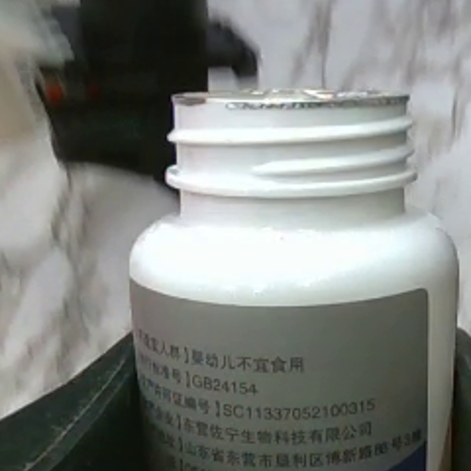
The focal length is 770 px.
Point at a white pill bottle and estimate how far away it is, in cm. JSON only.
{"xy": [297, 291], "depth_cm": 9.6}
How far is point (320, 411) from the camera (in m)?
0.099
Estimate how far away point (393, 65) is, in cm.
50.1
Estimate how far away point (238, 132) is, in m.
0.098
